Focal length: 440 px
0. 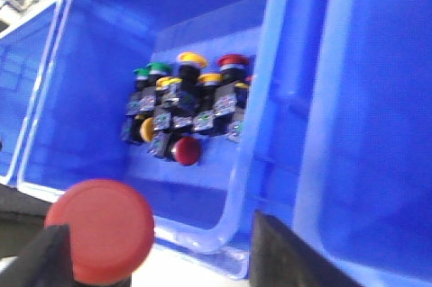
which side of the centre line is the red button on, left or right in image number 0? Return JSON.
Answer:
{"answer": "left"}
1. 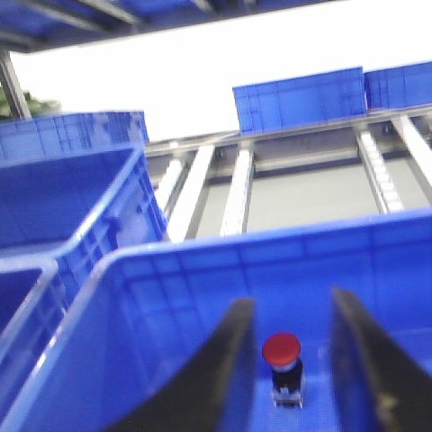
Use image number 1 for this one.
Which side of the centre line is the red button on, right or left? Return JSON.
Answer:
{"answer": "right"}
